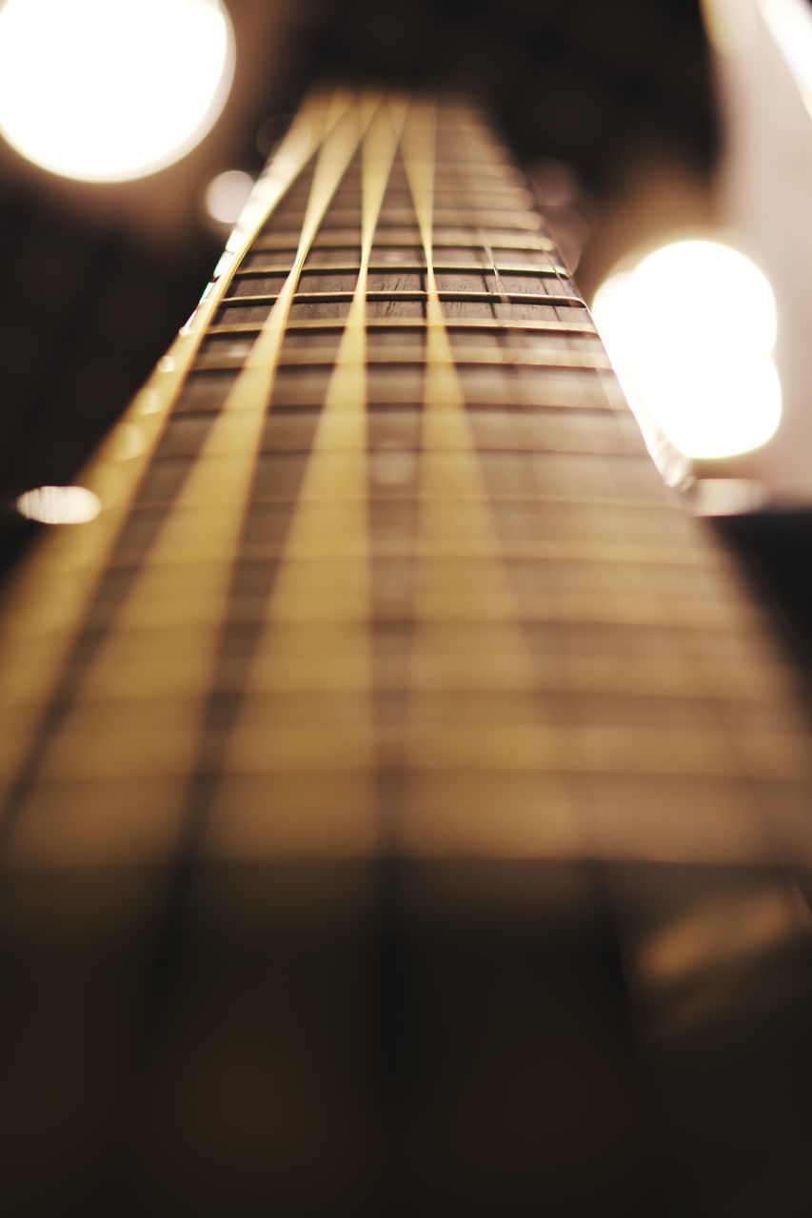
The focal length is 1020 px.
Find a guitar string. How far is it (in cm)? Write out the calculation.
Pixel: (321, 616)
Endpoints: (285, 853), (382, 104)
Apparent size = √((382 - 285)² + (853 - 104)²) = 755 px
Physical size ≈ 7.8 cm
Depth = focal length · physical size / apparent size = 1020 · 7.8 / 755 = 10.5 cm
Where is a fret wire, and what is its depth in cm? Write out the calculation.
Pixel: (409, 362)
Endpoints: (194, 369), (607, 358)
Apparent size = √((607 - 194)² + (369 - 358)²) = 413 px
Physical size ≈ 5.3 cm
Depth = focal length · physical size / apparent size = 1020 · 5.3 / 413 = 13.1 cm
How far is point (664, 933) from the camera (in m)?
0.095
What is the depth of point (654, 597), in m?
0.111
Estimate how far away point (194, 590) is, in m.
0.111
